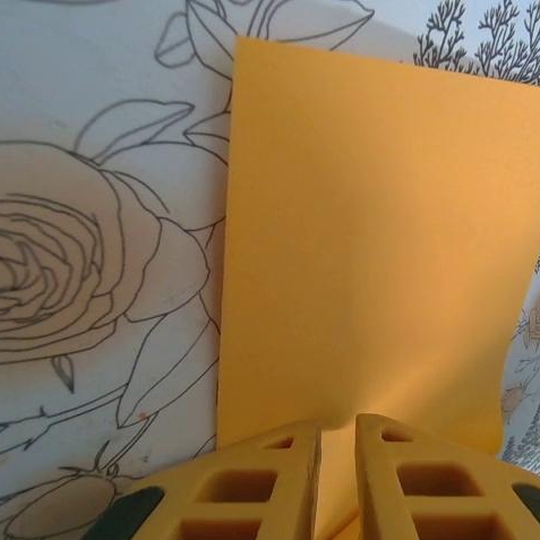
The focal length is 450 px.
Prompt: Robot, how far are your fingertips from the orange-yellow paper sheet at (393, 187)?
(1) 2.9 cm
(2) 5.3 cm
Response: 2

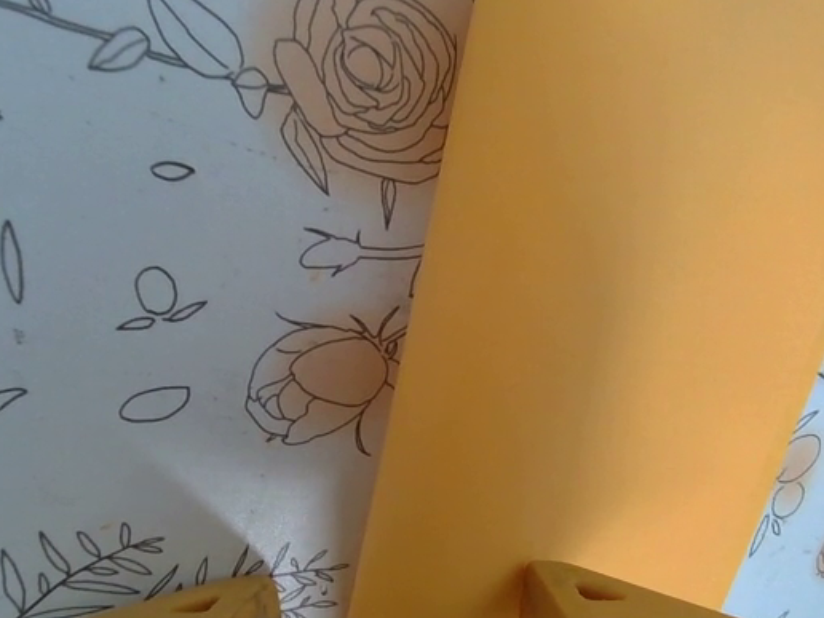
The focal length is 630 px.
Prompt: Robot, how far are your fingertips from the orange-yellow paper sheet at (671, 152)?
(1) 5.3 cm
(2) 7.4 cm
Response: 2

